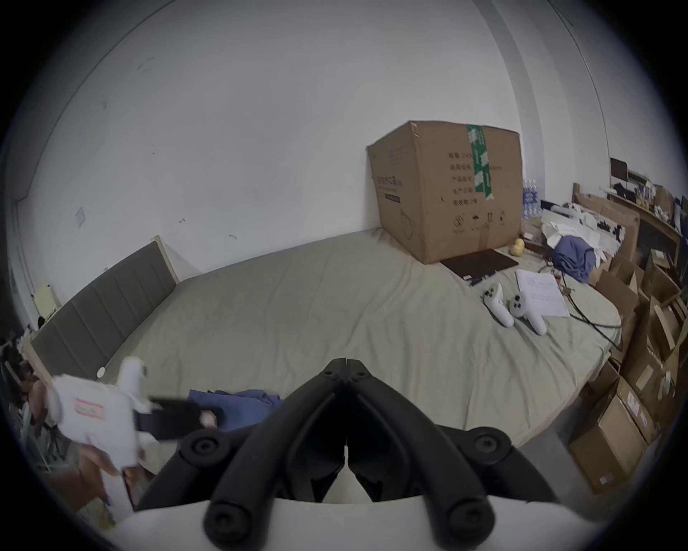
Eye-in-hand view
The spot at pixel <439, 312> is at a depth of 18.5 inches.
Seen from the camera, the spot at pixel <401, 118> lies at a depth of 37.0 inches.
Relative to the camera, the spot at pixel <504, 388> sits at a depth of 10.0 inches.
